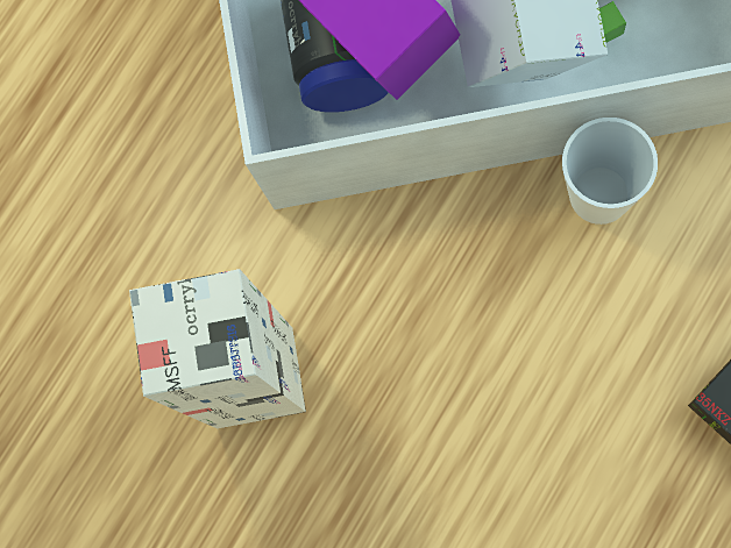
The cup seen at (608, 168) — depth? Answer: 38.4 in
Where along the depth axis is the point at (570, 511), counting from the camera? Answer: 36.6 in
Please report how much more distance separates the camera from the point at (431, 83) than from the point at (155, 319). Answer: 9.2 in
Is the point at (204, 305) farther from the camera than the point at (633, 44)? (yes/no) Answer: No
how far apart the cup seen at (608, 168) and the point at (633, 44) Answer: 4.1 in
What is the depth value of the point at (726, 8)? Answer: 39.2 in
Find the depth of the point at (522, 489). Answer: 36.8 in
